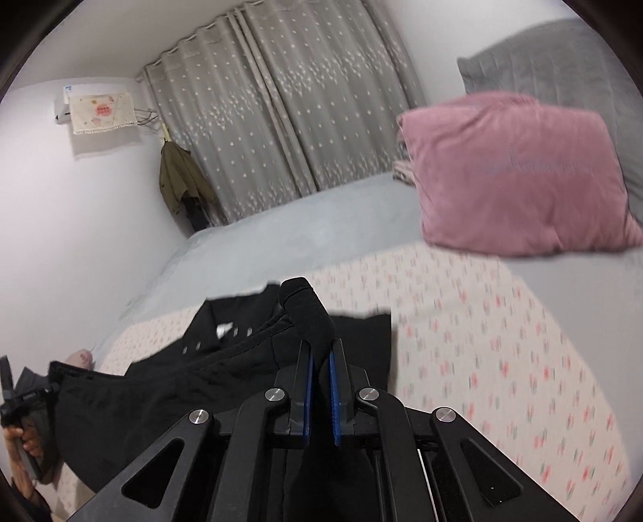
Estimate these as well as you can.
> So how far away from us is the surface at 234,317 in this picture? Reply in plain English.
Approximately 0.474 m.
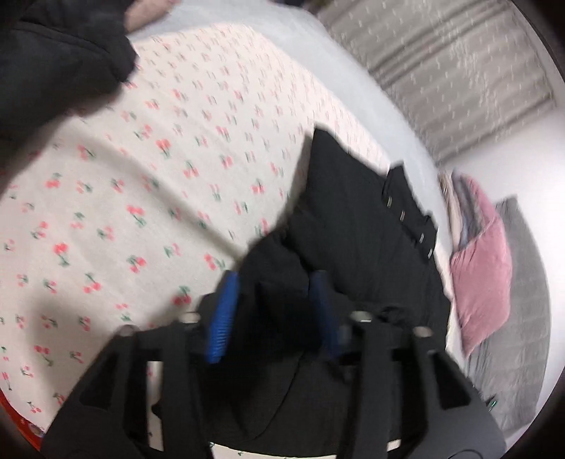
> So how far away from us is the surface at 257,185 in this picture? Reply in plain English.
Approximately 0.220 m.
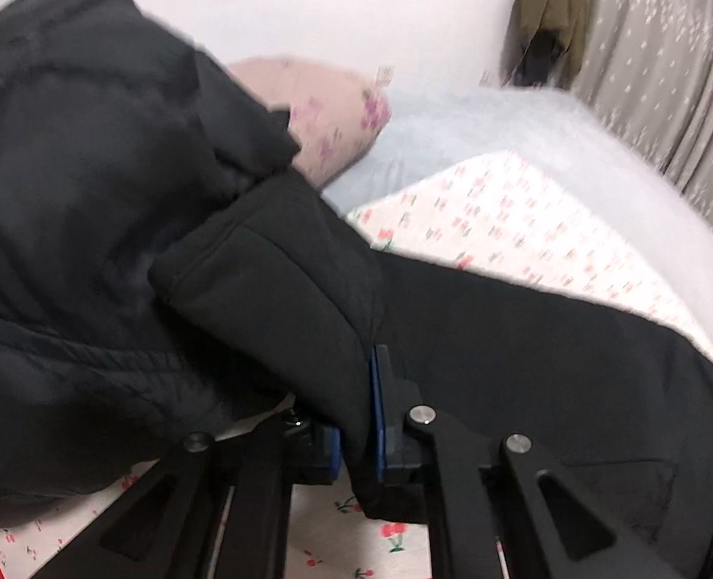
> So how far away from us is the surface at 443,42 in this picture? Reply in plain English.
Approximately 1.125 m.
